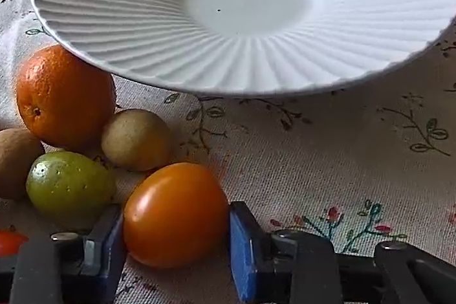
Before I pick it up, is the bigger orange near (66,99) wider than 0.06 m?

no

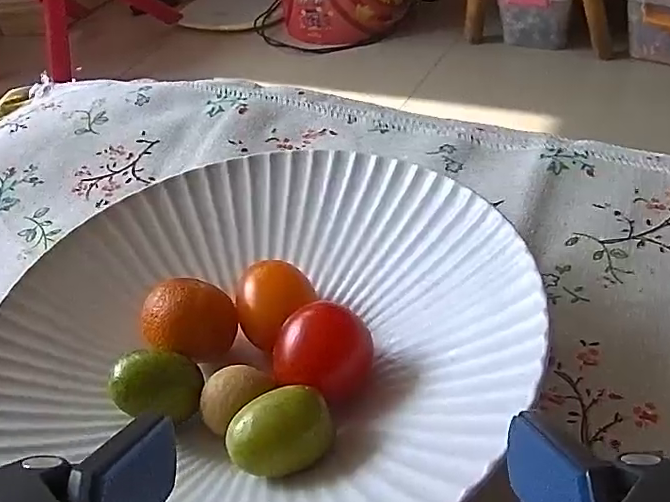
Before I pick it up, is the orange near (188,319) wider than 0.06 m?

no

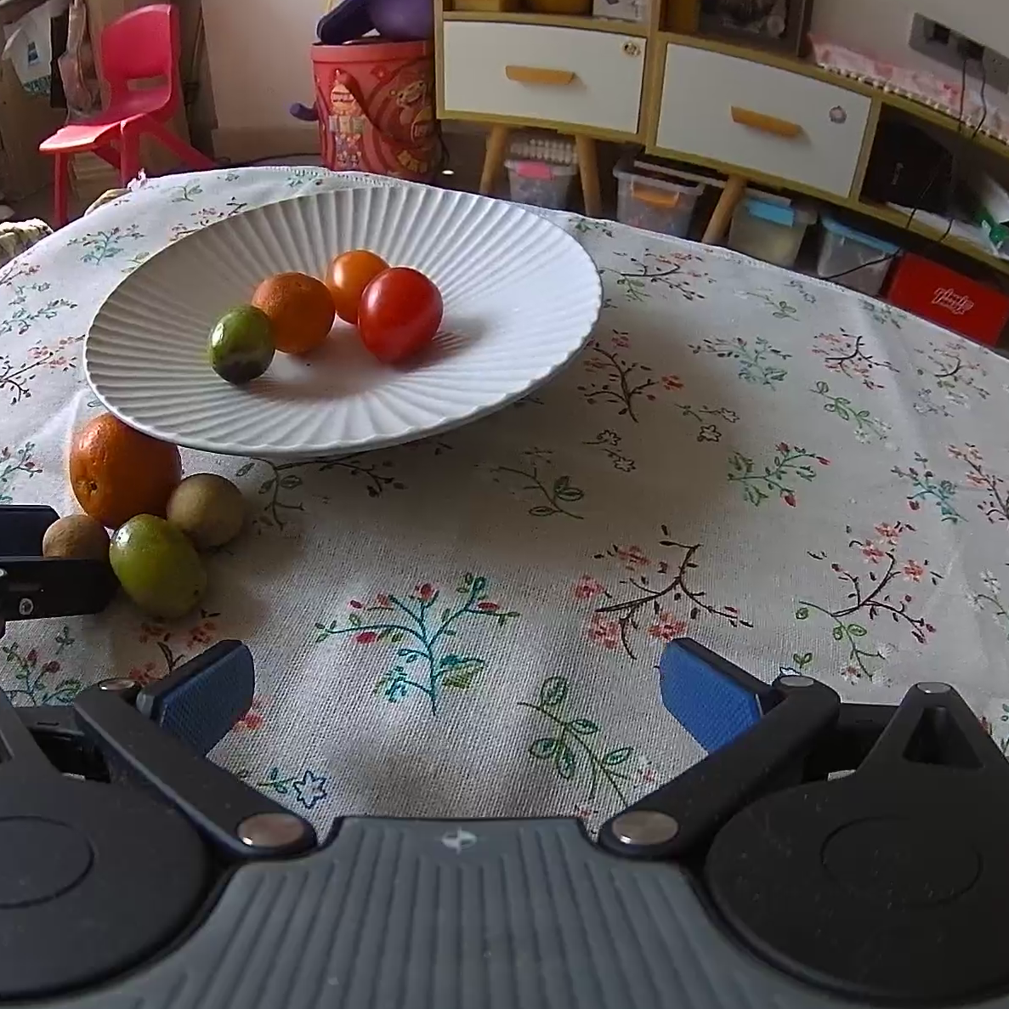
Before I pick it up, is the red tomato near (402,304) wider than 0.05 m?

no

